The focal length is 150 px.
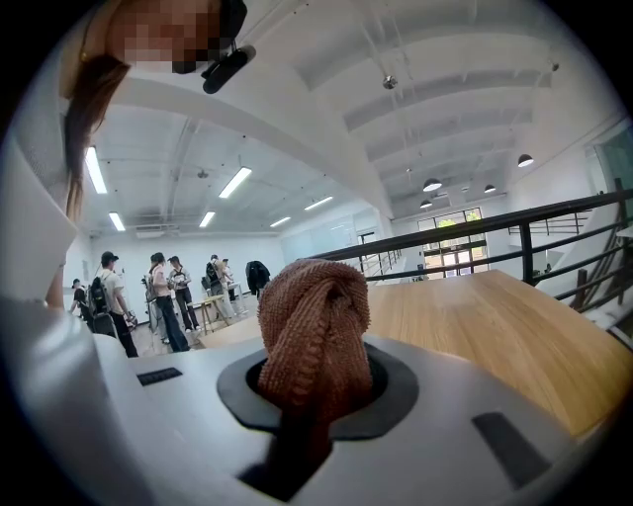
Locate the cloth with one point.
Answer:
[314, 315]

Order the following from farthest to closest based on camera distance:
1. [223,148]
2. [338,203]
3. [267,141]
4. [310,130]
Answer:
[338,203] → [223,148] → [310,130] → [267,141]

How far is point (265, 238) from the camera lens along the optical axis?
7.961 meters

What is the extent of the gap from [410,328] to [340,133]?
3.485 meters

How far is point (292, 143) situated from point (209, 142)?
8.548ft

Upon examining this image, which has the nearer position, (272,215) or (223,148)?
(223,148)

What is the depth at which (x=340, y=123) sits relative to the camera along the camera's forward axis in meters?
2.691

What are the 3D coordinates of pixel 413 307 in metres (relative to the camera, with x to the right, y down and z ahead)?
(0.360, 0.203, 0.504)

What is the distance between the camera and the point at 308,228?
743.7 centimetres

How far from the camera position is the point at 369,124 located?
2.798m

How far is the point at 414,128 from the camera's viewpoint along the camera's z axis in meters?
2.868

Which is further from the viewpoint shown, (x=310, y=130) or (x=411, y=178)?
(x=411, y=178)

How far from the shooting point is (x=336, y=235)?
270.33 inches

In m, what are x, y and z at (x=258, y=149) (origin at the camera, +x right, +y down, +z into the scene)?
(-1.528, -2.620, 3.088)

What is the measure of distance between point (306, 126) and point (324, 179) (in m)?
4.081

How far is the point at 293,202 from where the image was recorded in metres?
6.605

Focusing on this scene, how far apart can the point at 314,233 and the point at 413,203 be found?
214.55 inches

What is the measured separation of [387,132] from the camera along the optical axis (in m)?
3.112
